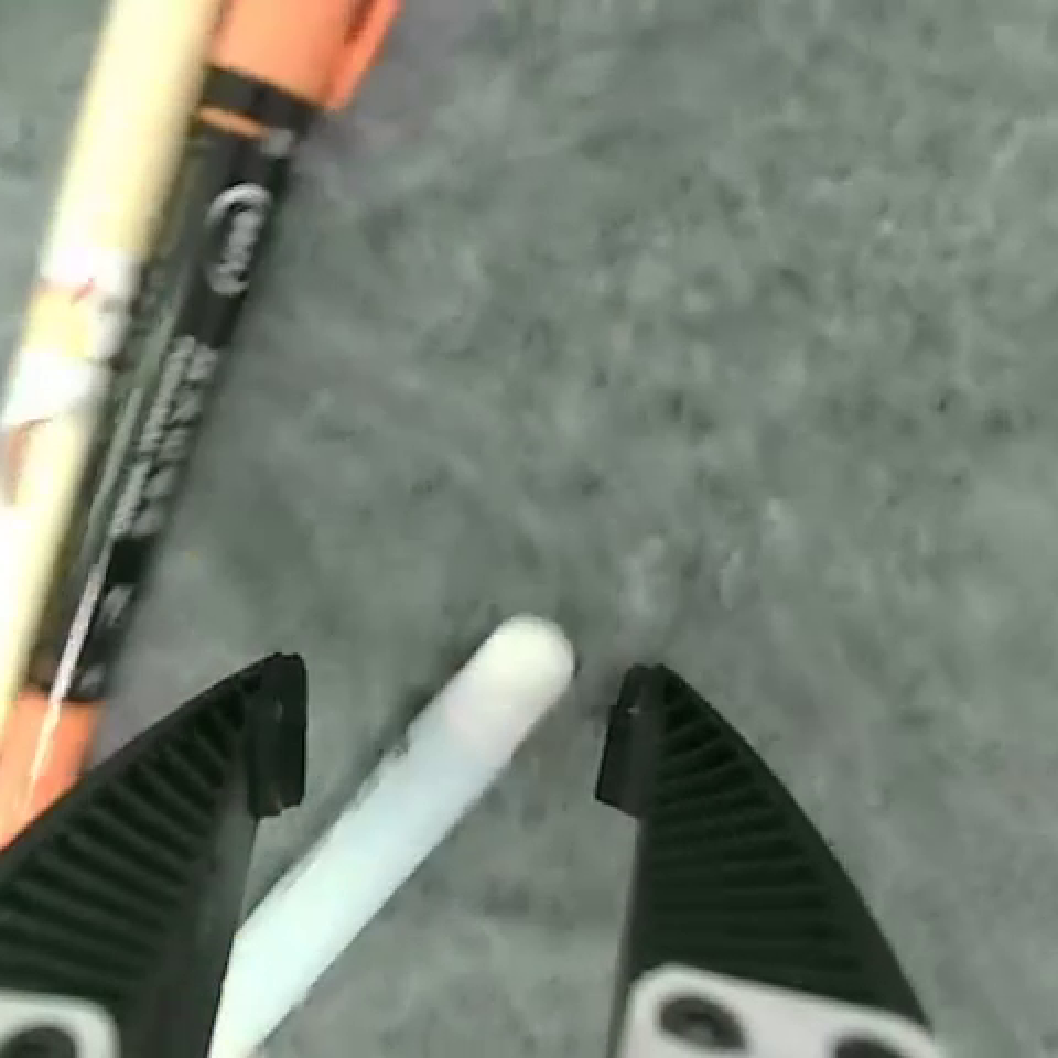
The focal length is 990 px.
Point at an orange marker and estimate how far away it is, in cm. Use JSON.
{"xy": [195, 329], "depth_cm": 11.9}
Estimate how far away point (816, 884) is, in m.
0.089
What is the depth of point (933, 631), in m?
0.124
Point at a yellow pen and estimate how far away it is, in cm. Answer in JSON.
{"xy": [73, 366], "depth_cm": 11.9}
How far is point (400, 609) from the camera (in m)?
0.128
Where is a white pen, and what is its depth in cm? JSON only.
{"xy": [393, 823], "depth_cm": 12.8}
